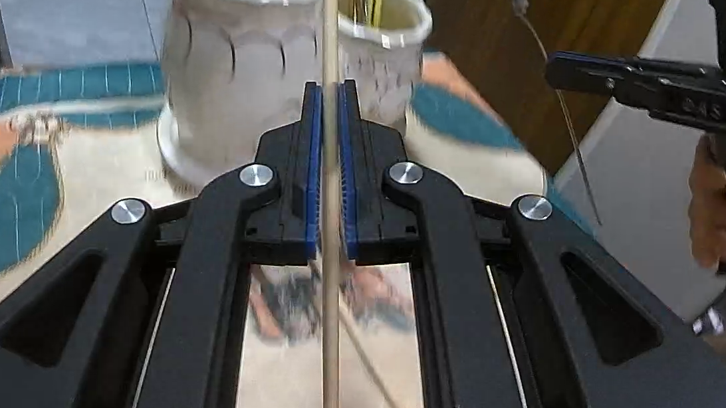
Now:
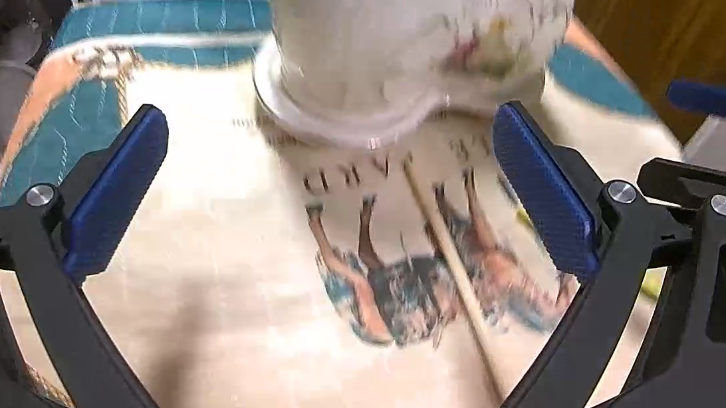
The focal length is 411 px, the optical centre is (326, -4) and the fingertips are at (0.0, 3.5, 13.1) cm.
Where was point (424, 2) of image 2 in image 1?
[277, 93]
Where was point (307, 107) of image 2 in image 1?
[200, 163]
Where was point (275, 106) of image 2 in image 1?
[176, 162]
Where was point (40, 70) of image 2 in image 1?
out of view
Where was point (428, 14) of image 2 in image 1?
[282, 100]
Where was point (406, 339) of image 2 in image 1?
[296, 337]
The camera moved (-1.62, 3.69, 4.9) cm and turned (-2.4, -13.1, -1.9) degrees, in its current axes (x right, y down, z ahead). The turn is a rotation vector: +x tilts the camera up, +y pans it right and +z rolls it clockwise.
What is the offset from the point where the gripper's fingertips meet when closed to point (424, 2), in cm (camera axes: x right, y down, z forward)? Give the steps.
Match in image 1: (277, 93)
Lens distortion: small
With the camera's turn undone = (277, 93) rotated by (2.4, 13.1, 1.9) degrees = (369, 75)
Shift in y = 75 - 2 = 73 px
Pixels from centre = 75 - (-4) = 79 px
Depth = (focal length × move down - pixels from centre × move ahead) / shift = (411 × 3.69 - 79 × 4.9) / 73 = (1516.59 - 387.1) / 73 = 1129.49 / 73 = 15.5 cm
Right of the camera = (x - centre x) × depth / focal length = (424 - 326) × 15.5 / 411 = 3.7 cm
Down from the camera = (y - centre y) × depth / focal length = (2 - (-4)) × 15.5 / 411 = 0.2 cm
From the fingertips = (right, down, depth) - fingertips = (3.7, 0.2, 15.5) - (0.0, 3.5, 13.1) = (3.7, -3.3, 2.4) cm
Between the fingers? no
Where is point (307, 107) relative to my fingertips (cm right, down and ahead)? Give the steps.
Match in image 1: (200, 163)
Lens distortion: too large to triangulate
Estimated depth ≈ 19.8 cm
Right of the camera ≈ -1.0 cm
Down from the camera ≈ 5.5 cm
From the fingertips = (right, down, depth) - fingertips = (-1.0, 5.5, 19.8) - (0.0, 3.5, 13.1) = (-1.0, 2.0, 6.7) cm
Between the fingers? no
